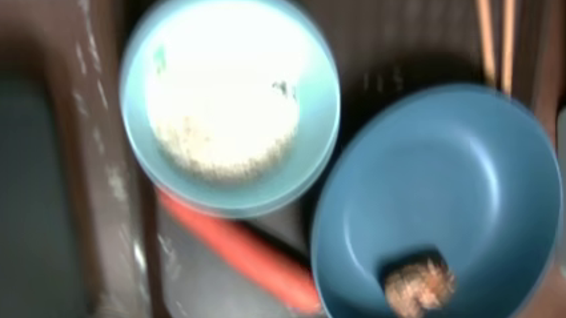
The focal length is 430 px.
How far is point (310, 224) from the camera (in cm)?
31.8
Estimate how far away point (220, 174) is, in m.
0.28
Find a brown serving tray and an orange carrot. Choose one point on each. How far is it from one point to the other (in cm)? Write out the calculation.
Brown serving tray: at (393, 13), depth ≈ 29.6 cm
Orange carrot: at (271, 270), depth ≈ 30.3 cm
Gap across the image ≈ 19.6 cm
Depth gap = 30.3 − 29.6 = 0.7 cm
Straight-line distance = √(gap across the image² + depth gap²) = √(19.6² + 0.7²) = 19.6 cm
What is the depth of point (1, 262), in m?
0.26
